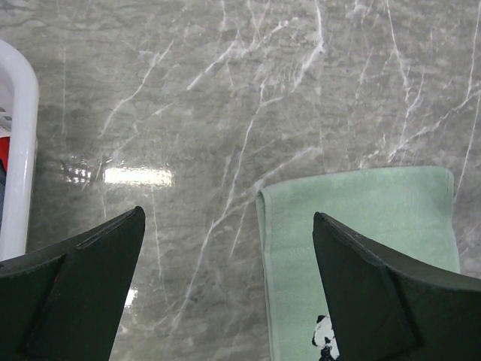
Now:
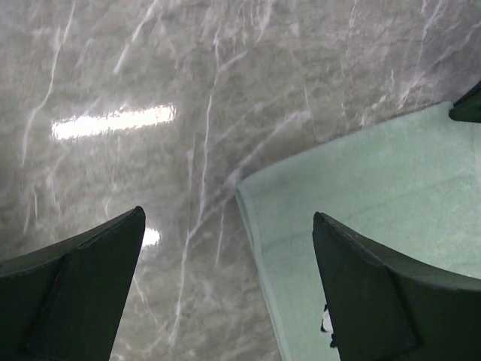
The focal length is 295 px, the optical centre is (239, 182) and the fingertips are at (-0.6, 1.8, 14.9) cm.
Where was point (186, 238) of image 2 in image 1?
[210, 226]
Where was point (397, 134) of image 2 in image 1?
[386, 180]
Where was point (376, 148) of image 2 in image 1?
[369, 186]
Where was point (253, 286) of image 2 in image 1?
[257, 285]
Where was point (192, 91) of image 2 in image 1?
[239, 114]
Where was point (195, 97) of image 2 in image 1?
[240, 118]
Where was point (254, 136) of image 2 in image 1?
[278, 157]
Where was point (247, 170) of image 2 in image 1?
[269, 181]
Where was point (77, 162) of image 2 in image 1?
[141, 145]
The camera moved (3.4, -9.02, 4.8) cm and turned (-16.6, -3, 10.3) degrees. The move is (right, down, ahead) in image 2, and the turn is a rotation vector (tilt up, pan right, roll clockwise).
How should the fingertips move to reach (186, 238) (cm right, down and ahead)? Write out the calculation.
In image 1: (210, 226)
Lens distortion: small
Corrected for the turn = (210, 226) rotated by (16.6, 3, -10.3) degrees = (226, 143)
Disparity in y = 143 - 238 = -95 px
Pixels from centre = 143 - 182 = -39 px
Depth = (focal length * move down - pixels from centre * move ahead) / disparity = (295 * (-9.02) - (-39) * 4.8) / (-95) = (-2660.9 - (-187.2)) / (-95) = -2473.7 / (-95) = 26.0 cm
Right of the camera = (x - centre x) * depth / focal length = (186 - 239) * 26.0 / 295 = -4.7 cm
Down from the camera = (y - centre y) * depth / focal length = (238 - 182) * 26.0 / 295 = 4.9 cm
Offset = (right, down, depth) - fingertips = (-4.7, 4.9, 26.0) - (-0.6, 1.8, 14.9) = (-4.1, 3.1, 11.1) cm
Between the fingers? no
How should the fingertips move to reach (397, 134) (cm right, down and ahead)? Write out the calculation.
In image 1: (386, 180)
Lens distortion: small
Corrected for the turn = (386, 180) rotated by (16.6, 3, -10.3) degrees = (404, 60)
Disparity in y = 60 - 134 = -74 px
Pixels from centre = 60 - 182 = -122 px
Depth = (focal length * move down - pixels from centre * move ahead) / disparity = (295 * (-9.02) - (-122) * 4.8) / (-74) = (-2660.9 - (-585.6)) / (-74) = -2075.3 / (-74) = 28.0 cm
Right of the camera ~ 15.2 cm
Down from the camera ~ -4.5 cm
Offset = (right, down, depth) - fingertips = (15.2, -4.5, 28.0) - (-0.6, 1.8, 14.9) = (15.8, -6.3, 13.1) cm
Between the fingers? no
